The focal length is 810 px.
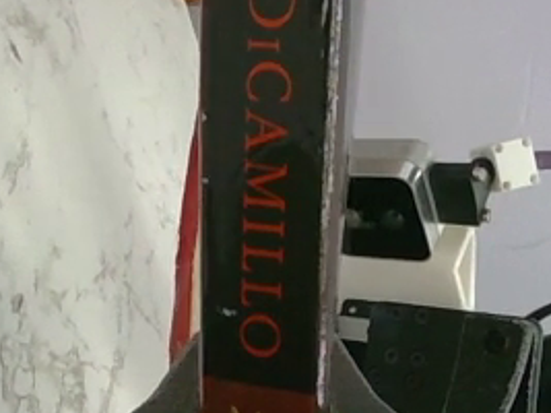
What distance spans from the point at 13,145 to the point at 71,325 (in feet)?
0.35

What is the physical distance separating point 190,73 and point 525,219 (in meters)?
0.34

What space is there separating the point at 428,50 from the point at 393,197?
49.0 cm

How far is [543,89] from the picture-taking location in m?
0.73

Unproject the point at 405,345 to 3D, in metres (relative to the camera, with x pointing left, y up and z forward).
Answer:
(-0.044, -0.047, 0.271)

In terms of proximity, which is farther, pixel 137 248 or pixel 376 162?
pixel 137 248

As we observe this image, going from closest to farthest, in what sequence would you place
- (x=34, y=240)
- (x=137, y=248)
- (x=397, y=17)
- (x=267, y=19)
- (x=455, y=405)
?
(x=267, y=19), (x=455, y=405), (x=34, y=240), (x=137, y=248), (x=397, y=17)

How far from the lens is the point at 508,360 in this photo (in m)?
0.25

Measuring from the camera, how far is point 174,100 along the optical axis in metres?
0.67

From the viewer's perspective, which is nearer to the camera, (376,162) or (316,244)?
(316,244)

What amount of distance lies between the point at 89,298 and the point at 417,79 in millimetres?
397

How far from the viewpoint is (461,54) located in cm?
73.9

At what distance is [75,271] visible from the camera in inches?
19.12

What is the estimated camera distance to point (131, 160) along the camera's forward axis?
57.8 centimetres

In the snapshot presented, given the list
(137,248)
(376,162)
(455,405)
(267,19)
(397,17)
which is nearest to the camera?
(267,19)

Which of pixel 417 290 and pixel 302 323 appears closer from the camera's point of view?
pixel 302 323

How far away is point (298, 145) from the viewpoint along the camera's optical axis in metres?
0.08

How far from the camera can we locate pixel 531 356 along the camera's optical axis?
25.6 centimetres

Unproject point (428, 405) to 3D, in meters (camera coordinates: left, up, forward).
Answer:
(-0.048, -0.063, 0.254)

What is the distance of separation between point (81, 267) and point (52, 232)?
0.103 ft

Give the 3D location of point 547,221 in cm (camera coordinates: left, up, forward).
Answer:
(-25.5, -1.5, 75.6)

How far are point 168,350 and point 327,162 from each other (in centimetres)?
50.4

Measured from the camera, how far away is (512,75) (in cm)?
73.0
